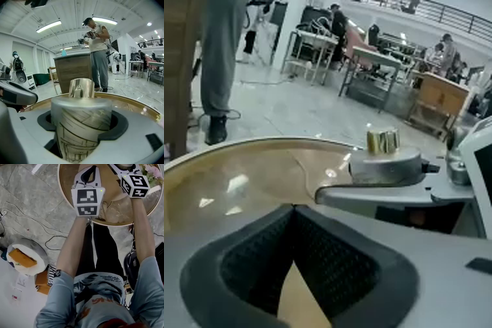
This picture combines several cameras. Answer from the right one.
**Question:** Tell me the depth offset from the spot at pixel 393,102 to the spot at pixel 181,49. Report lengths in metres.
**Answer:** -2.56 m

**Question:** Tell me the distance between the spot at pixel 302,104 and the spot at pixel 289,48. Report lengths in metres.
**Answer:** 1.75 m

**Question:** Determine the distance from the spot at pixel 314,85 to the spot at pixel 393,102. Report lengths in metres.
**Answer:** 1.29 m

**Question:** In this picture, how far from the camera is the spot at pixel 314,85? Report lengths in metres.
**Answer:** 2.94 m

